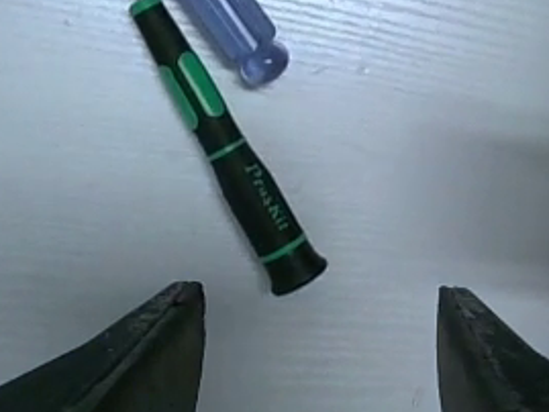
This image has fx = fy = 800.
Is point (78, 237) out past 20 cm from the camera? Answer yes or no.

yes

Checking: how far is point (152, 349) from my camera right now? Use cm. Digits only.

11

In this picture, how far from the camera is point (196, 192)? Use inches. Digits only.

10

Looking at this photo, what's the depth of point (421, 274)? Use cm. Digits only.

27

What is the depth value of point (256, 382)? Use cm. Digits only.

27

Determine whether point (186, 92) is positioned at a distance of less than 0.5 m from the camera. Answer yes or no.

yes

